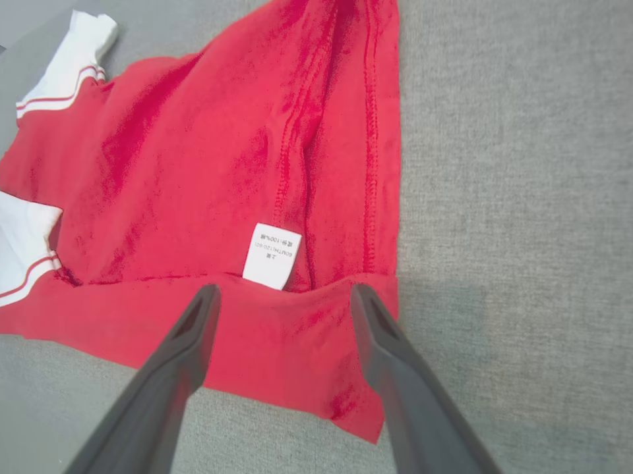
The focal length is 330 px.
* **point (x=394, y=93) depth value:** 176 mm
* **viewer distance to the care label near (x=271, y=256):** 168 mm
* **camera distance point (x=408, y=317) minus point (x=177, y=394):** 92 mm
* **point (x=106, y=355) or point (x=538, y=407) in front:** Point (x=538, y=407)
* **d(point (x=106, y=355), the care label near (x=271, y=256)):** 159 mm
* **point (x=284, y=151) z-depth:** 172 mm
* **lens-to-point (x=400, y=118) distance:** 175 mm
